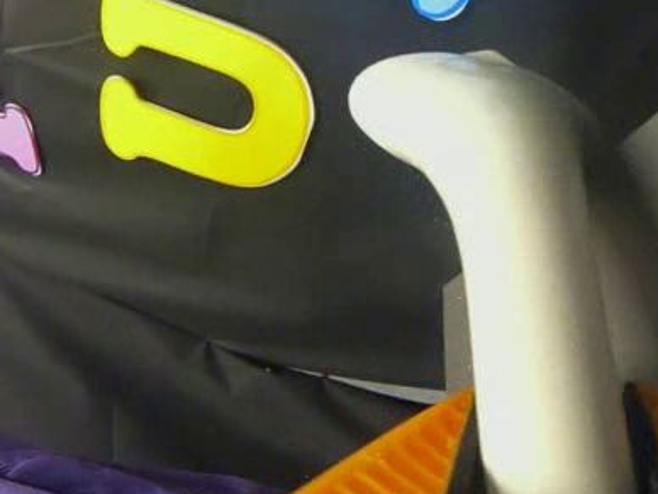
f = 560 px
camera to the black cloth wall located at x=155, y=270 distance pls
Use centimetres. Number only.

97.7

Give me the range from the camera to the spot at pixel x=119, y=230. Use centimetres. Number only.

91.4

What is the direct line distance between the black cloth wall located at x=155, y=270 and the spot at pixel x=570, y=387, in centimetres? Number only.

94.5

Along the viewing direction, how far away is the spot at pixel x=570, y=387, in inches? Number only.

4.2

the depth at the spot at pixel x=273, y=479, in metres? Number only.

1.088

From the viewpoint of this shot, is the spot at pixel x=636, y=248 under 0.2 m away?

Yes.

